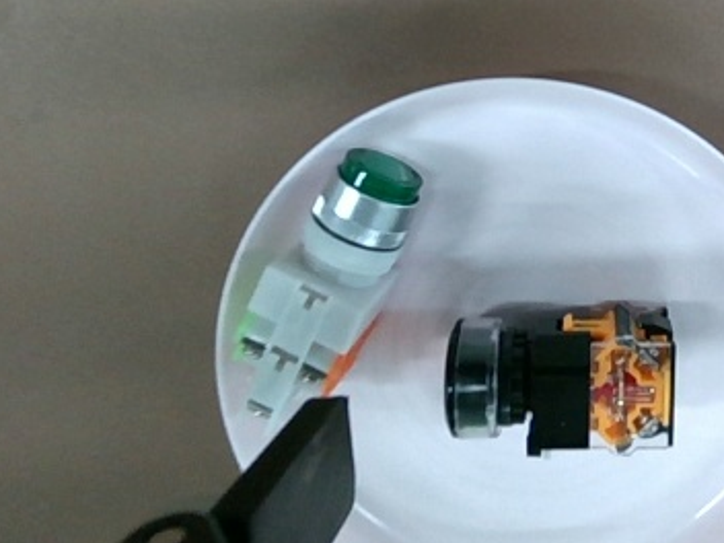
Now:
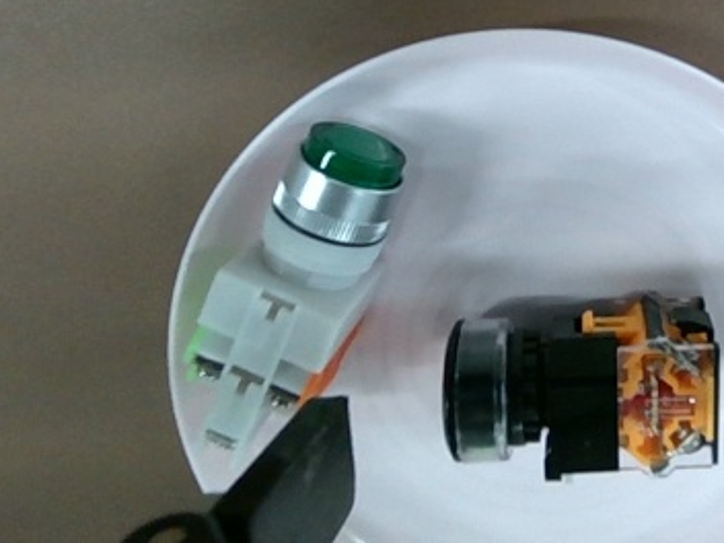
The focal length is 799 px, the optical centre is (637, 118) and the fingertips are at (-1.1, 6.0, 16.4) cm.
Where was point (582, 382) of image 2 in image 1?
[561, 371]
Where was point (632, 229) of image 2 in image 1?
[609, 247]
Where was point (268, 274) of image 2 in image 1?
[306, 271]
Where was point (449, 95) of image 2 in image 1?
[460, 130]
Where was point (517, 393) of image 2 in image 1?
[507, 380]
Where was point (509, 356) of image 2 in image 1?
[500, 349]
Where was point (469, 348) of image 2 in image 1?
[468, 342]
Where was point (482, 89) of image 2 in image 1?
[488, 126]
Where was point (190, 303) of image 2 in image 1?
[239, 294]
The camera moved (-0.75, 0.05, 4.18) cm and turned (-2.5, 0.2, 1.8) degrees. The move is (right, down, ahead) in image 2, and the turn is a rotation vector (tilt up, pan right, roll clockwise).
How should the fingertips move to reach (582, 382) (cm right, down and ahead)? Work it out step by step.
Same point in image 1: (561, 371)
Lens distortion: small
Corrected for the turn = (561, 371) rotated by (2.5, -0.2, -1.8) degrees = (567, 335)
Shift in y = 335 - 382 = -47 px
Pixels from centre = 335 - 118 = 217 px
Depth = (focal length × move down - pixels from centre × move ahead) / shift = (799 × 0.05 - 217 × 4.18) / (-47) = (39.95 - 907.06) / (-47) = -867.11 / (-47) = 18.4 cm
Right of the camera = (x - centre x) × depth / focal length = (582 - 637) × 18.4 / 799 = -1.3 cm
Down from the camera = (y - centre y) × depth / focal length = (382 - 118) × 18.4 / 799 = 6.1 cm
From the fingertips = (right, down, depth) - fingertips = (-1.3, 6.1, 18.4) - (-1.1, 6.0, 16.4) = (-0.2, 0.1, 2.0) cm
Is that point where the fingertips would close? no
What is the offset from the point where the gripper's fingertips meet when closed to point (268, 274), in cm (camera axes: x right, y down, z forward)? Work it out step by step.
Same point in image 1: (306, 271)
Lens distortion: small
Corrected for the turn = (306, 271) rotated by (2.5, -0.2, -1.8) degrees = (310, 246)
Shift in x = 310 - 268 = 42 px
Pixels from centre = 310 - 637 = -327 px
Depth = (focal length × move right - pixels from centre × move ahead) / shift = (799 × (-0.75) - (-327) × 4.18) / 42 = (-599.25 - (-1366.86)) / 42 = 767.61 / 42 = 18.3 cm
Right of the camera = (x - centre x) × depth / focal length = (268 - 637) × 18.3 / 799 = -8.5 cm
Down from the camera = (y - centre y) × depth / focal length = (274 - 118) × 18.3 / 799 = 3.6 cm
From the fingertips = (right, down, depth) - fingertips = (-8.5, 3.6, 18.3) - (-1.1, 6.0, 16.4) = (-7.4, -2.4, 1.9) cm
Is that point where the fingertips would close? no
